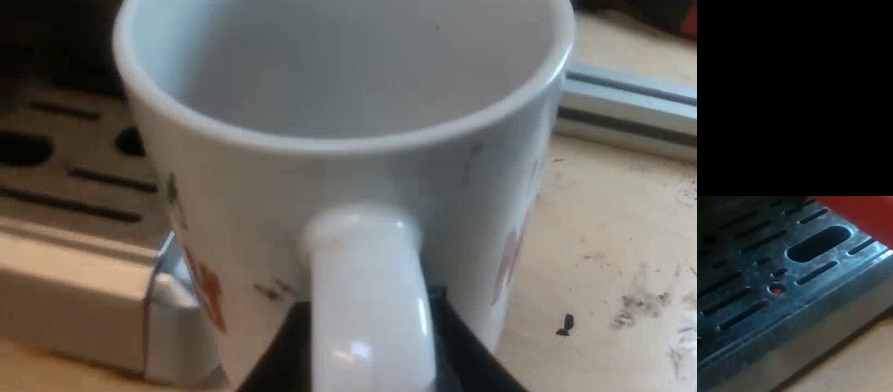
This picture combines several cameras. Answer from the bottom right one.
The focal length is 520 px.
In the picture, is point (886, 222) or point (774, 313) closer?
point (886, 222)

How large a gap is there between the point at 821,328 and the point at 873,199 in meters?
0.18

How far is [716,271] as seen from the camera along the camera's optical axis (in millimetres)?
330

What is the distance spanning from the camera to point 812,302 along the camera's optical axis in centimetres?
31.3

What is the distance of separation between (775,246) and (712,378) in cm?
12.1

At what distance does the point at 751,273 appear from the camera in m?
0.33

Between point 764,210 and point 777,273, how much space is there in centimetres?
7.4

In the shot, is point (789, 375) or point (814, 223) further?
point (814, 223)

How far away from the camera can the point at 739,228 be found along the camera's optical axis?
371 millimetres

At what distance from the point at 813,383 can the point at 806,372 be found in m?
0.01

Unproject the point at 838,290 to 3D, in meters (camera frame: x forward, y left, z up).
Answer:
(0.324, -0.027, 0.002)

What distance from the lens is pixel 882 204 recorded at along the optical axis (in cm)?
14.1

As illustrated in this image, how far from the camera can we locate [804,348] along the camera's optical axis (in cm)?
31.1

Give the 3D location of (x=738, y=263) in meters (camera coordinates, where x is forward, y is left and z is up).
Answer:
(0.338, 0.037, 0.020)

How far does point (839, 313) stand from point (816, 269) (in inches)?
1.39

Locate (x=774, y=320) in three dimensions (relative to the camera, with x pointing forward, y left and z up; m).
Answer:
(0.298, 0.012, -0.015)

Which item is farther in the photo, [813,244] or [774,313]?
[813,244]

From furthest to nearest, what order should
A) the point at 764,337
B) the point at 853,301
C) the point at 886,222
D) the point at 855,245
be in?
the point at 855,245 > the point at 853,301 > the point at 764,337 > the point at 886,222

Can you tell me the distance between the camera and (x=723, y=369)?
27.1 cm

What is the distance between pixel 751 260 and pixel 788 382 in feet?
0.28

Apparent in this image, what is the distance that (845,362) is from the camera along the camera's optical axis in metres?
0.35

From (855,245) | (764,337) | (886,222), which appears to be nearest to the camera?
(886,222)

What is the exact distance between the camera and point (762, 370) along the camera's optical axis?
289 mm
